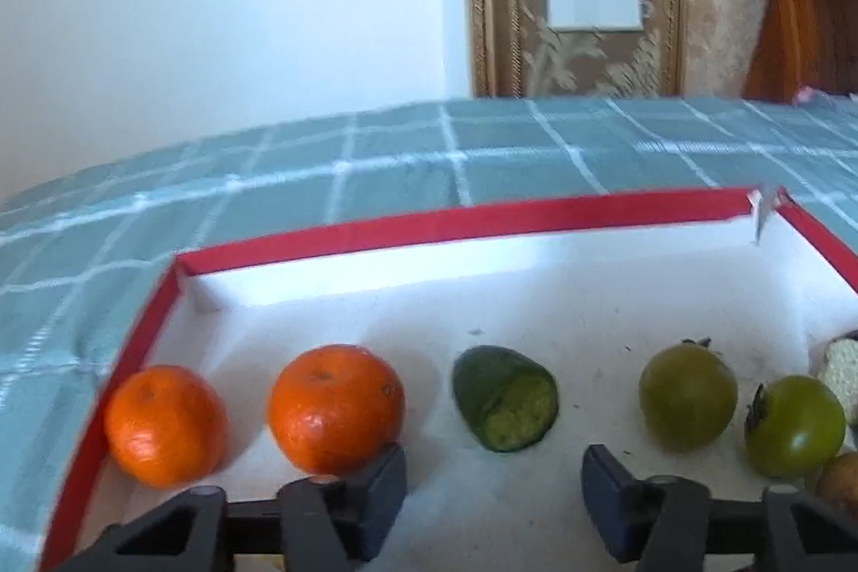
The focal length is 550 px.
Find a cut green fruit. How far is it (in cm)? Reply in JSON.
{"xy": [506, 399], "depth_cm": 16.7}
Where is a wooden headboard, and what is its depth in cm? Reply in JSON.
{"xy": [848, 22], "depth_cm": 90.6}
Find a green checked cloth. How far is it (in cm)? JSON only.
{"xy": [31, 306], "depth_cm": 26.7}
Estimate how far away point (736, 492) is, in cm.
16.3
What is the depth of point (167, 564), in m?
0.062
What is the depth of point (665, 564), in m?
0.071
